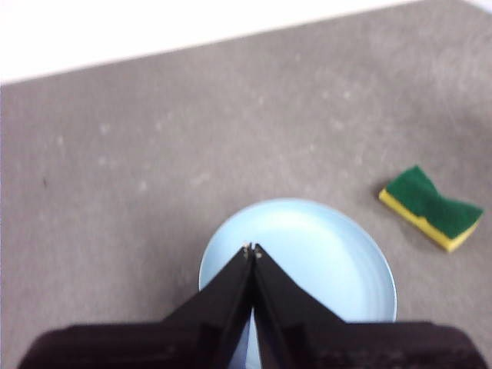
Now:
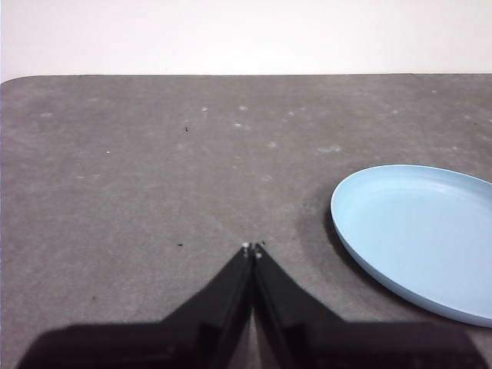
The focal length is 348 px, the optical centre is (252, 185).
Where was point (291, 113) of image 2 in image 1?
[159, 125]
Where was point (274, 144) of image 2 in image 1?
[145, 185]
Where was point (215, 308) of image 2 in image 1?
on the gripper
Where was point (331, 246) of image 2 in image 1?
hidden
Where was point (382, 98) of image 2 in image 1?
[249, 79]
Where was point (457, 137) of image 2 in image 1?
[314, 129]
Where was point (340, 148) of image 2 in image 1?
[210, 175]
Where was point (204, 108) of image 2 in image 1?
[60, 140]
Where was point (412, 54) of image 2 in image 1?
[274, 9]
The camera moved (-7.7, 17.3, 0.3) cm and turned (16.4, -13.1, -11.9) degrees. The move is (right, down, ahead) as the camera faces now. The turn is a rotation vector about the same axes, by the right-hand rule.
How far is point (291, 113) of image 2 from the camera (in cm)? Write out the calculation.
In image 1: (159, 125)
Lens distortion: small
With the camera's turn undone = (159, 125) rotated by (-16.4, 13.1, 11.9) degrees = (245, 216)
Parallax in y = 216 - 113 = 103 px
Pixels from centre = 216 - 185 = 31 px
Depth = (focal length × move down - pixels from centre × move ahead) / parallax = (348 × 17.3 - 31 × 0.3) / 103 = (6020.4 - 9.3) / 103 = 6011.1 / 103 = 58.4 cm
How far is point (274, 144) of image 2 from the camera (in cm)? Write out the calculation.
In image 1: (145, 185)
Lens distortion: small
With the camera's turn undone = (145, 185) rotated by (-16.4, 13.1, 11.9) degrees = (217, 271)
Parallax in y = 271 - 144 = 127 px
Pixels from centre = 271 - 185 = 86 px
Depth = (focal length × move down - pixels from centre × move ahead) / parallax = (348 × 17.3 - 86 × 0.3) / 127 = (6020.4 - 25.8) / 127 = 5994.6 / 127 = 47.2 cm
